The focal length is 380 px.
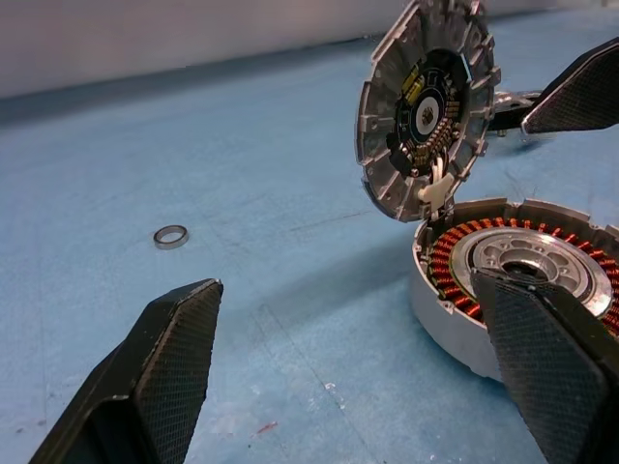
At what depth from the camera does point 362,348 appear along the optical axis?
6.43 inches

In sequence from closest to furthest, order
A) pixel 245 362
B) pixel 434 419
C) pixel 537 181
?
pixel 434 419 → pixel 245 362 → pixel 537 181

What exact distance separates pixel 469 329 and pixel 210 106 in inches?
13.85

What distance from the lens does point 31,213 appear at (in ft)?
0.82

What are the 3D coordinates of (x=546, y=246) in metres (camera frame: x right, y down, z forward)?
(0.103, 0.004, 0.165)

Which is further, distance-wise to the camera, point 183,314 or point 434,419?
point 434,419

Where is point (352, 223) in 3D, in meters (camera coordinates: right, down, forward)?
(0.025, -0.009, 0.232)

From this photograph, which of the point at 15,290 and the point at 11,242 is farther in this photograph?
the point at 11,242

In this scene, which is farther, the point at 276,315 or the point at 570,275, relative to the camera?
the point at 276,315

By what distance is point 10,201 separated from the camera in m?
0.26

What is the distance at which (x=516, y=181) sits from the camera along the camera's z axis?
259mm

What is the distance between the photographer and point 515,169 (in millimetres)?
272

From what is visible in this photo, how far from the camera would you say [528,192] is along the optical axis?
248 mm

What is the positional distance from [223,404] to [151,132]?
0.28 m

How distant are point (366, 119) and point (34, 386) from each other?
16.7cm

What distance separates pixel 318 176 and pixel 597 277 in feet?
0.58

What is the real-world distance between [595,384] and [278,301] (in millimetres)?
139

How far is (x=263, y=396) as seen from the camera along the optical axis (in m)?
0.15

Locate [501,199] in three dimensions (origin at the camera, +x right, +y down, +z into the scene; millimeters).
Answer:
(95, -19, 188)

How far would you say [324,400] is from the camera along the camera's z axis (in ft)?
0.48

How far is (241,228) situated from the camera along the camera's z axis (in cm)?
23.2

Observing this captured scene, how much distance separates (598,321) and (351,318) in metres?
0.11

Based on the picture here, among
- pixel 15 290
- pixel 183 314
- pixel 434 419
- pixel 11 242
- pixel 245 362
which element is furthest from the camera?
pixel 11 242
